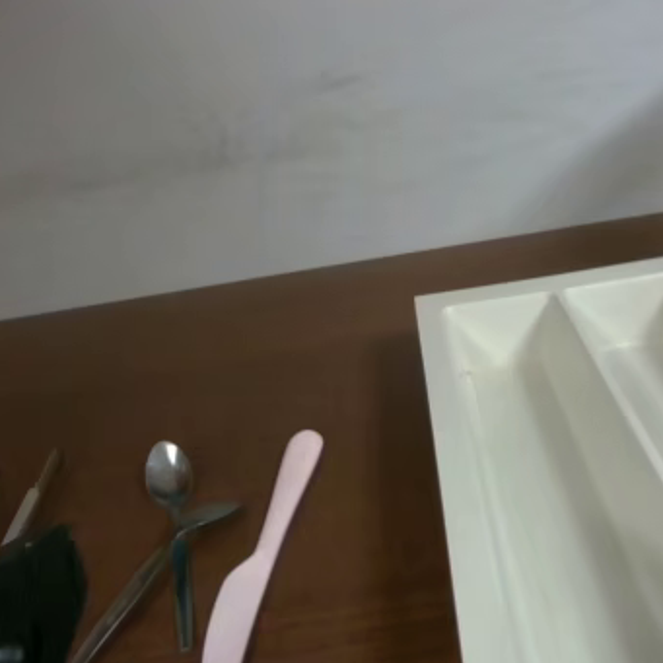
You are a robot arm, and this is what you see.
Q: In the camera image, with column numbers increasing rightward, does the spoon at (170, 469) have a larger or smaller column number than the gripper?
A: smaller
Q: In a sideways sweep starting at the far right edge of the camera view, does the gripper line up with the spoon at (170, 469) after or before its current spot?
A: after
